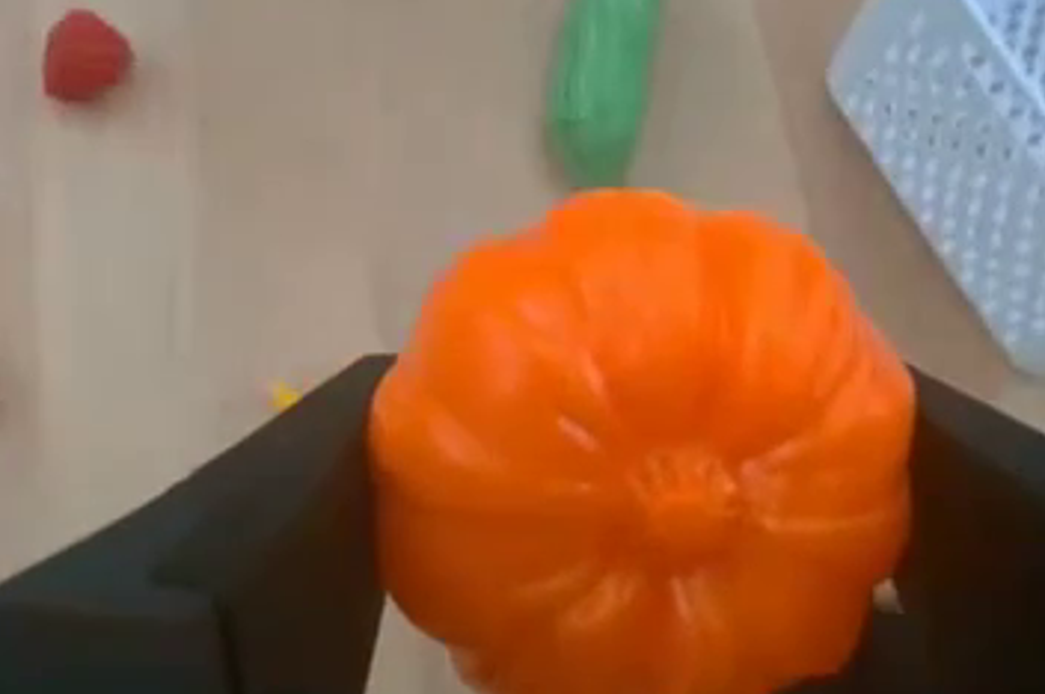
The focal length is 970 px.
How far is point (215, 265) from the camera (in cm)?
28.2
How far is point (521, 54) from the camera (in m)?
0.32
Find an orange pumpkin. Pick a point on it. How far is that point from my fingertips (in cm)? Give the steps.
Where the fingertips would meet: at (630, 428), depth ~ 10.9 cm
Orange pumpkin: at (642, 452), depth ~ 8.5 cm
Ahead = object depth - fingertip depth = 8.5 - 10.9 = -2.4 cm
Right of the fingertips ~ -0.1 cm
Down from the fingertips ~ -0.2 cm
Distance = sqrt(ahead**2 + right**2 + down**2) = sqrt((-2.4)**2 + (-0.1)**2 + (-0.2)**2) = 2.4 cm
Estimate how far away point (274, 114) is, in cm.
29.9
